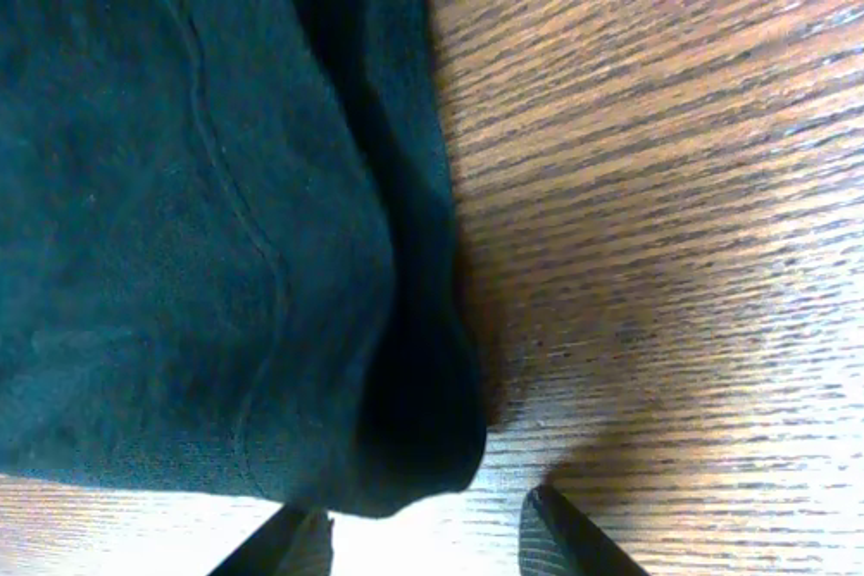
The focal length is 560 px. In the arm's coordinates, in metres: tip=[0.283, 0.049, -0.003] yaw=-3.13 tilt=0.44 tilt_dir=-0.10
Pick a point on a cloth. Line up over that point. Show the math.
Cloth: pixel (173, 326)
Spot straight below the gripper: (429, 506)
Offset right in the image ~ -0.061 m
Offset up in the image ~ 0.021 m
Image right, in the arm's axes = (cos(yaw), sin(yaw)) = (cos(-3.13), sin(-3.13)) = (-1.000, -0.012)
Image up, in the arm's axes = (-sin(yaw), cos(yaw)) = (0.012, -1.000)
Move = offset right * image right + offset up * image up = -0.061 * (-1.000, -0.012) + 0.021 * (0.012, -1.000) = (0.061, -0.020) m
New position = tip + move = (0.283, 0.049) + (0.061, -0.020) = (0.344, 0.029) m
Length of the move = sqrt(0.061**2 + (-0.020)**2) = 0.064 m
Lined up before moving (within 0.02 m)? 0.064 >= 0.02, so no
